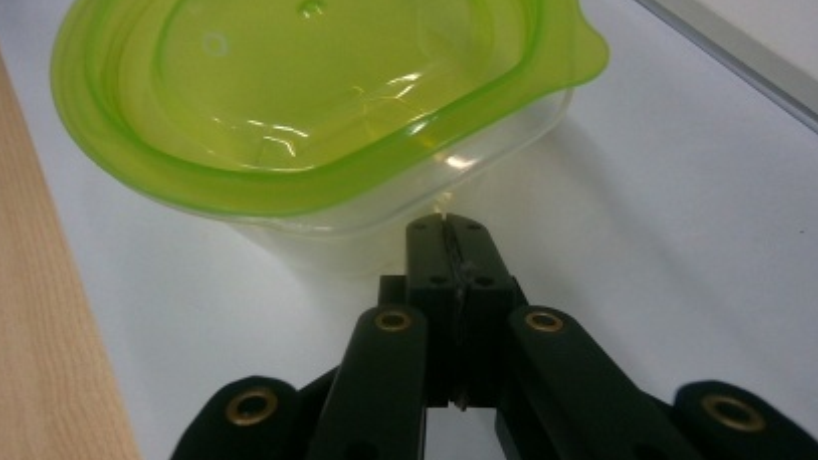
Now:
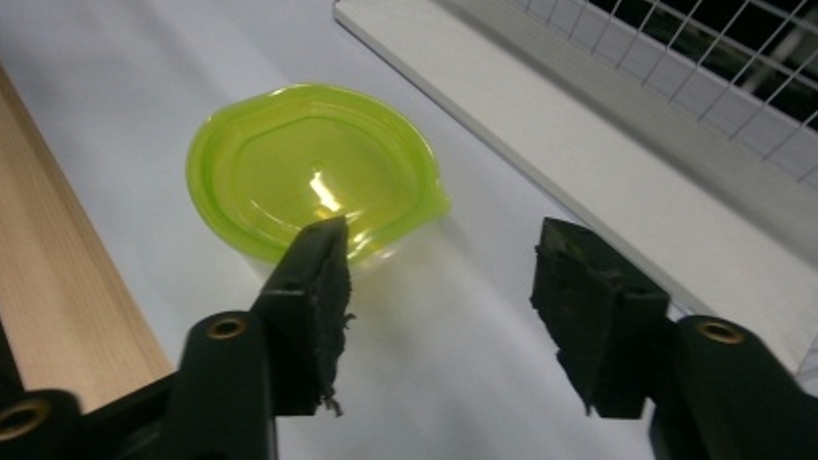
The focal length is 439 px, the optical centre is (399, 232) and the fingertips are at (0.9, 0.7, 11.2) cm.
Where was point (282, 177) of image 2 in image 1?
[252, 55]
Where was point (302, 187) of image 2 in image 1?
[295, 59]
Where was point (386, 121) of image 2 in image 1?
out of view
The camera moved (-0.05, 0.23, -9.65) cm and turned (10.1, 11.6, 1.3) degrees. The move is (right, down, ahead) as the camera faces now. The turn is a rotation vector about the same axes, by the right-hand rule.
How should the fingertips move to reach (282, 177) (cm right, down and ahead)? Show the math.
In image 1: (252, 55)
Lens distortion: small
With the camera's turn undone = (252, 55) rotated by (-10.1, -11.6, -1.3) degrees = (153, 133)
Parallax in x = 153 - 282 = -129 px
Pixels from centre = 153 - 399 = -246 px
Depth = (focal length × move right - pixels from centre × move ahead) / parallax = (439 × (-0.05) - (-246) × (-9.65)) / (-129) = (-21.95 - 2373.9) / (-129) = -2395.85 / (-129) = 18.6 cm
Right of the camera = (x - centre x) × depth / focal length = (282 - 399) × 18.6 / 439 = -5.0 cm
Down from the camera = (y - centre y) × depth / focal length = (177 - 232) × 18.6 / 439 = -2.3 cm
Offset = (right, down, depth) - fingertips = (-5.0, -2.3, 18.6) - (0.9, 0.7, 11.2) = (-5.9, -3.0, 7.4) cm
Between the fingers? no
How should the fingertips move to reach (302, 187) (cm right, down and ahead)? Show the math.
In image 1: (295, 59)
Lens distortion: small
With the camera's turn undone = (295, 59) rotated by (-10.1, -11.6, -1.3) degrees = (200, 138)
Parallax in x = 200 - 302 = -102 px
Pixels from centre = 200 - 399 = -199 px
Depth = (focal length × move right - pixels from centre × move ahead) / parallax = (439 × (-0.05) - (-199) × (-9.65)) / (-102) = (-21.95 - 1920.35) / (-102) = -1942.3 / (-102) = 19.0 cm
Right of the camera = (x - centre x) × depth / focal length = (302 - 399) × 19.0 / 439 = -4.2 cm
Down from the camera = (y - centre y) × depth / focal length = (187 - 232) × 19.0 / 439 = -1.9 cm
Offset = (right, down, depth) - fingertips = (-4.2, -1.9, 19.0) - (0.9, 0.7, 11.2) = (-5.1, -2.6, 7.8) cm
Between the fingers? no
